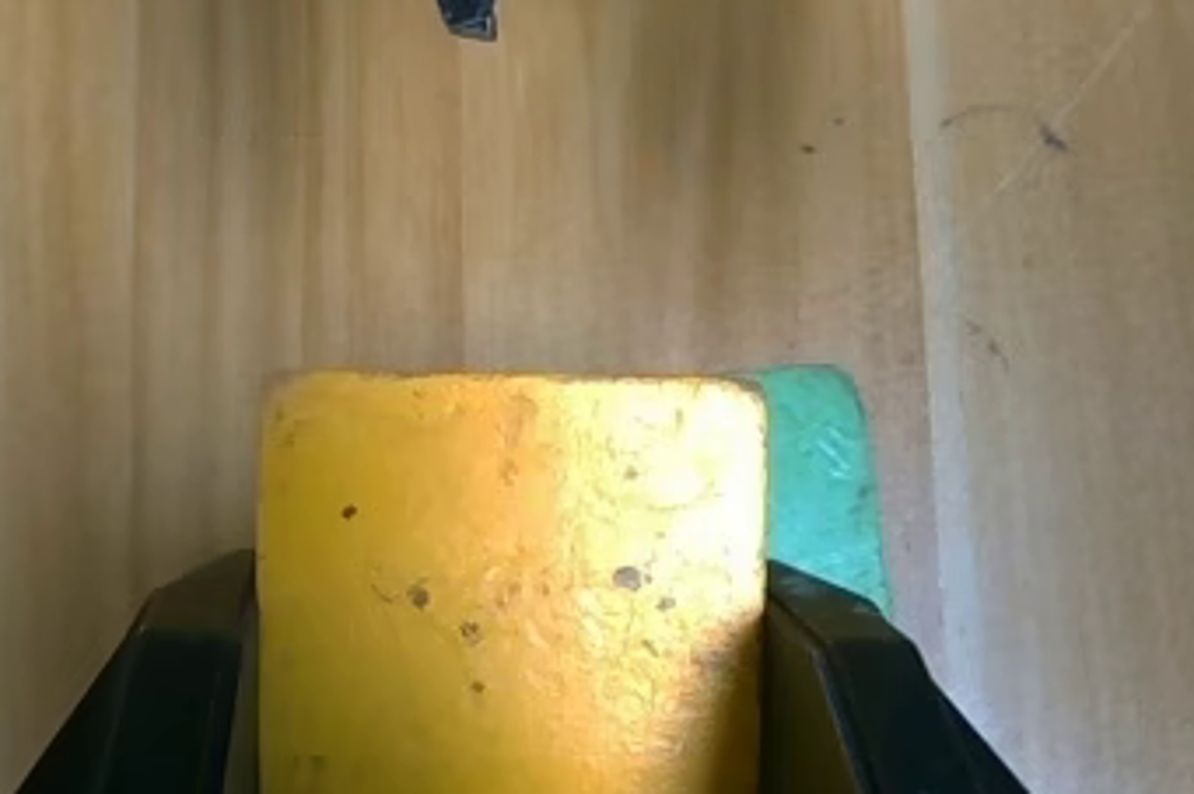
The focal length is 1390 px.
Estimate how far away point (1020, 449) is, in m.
0.233
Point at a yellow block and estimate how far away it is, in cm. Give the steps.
Location: (512, 564)
Opposite edges: (262, 611), (759, 619)
Size in the image = sqrt((759 - 262)^2 + (619 - 611)^2) = 497 px
Real size: about 3.9 cm
Distance = focal length * real size / size in the image = 1390 * 3.9 / 497 = 10.9 cm
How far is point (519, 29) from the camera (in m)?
0.243
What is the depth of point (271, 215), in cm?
24.0
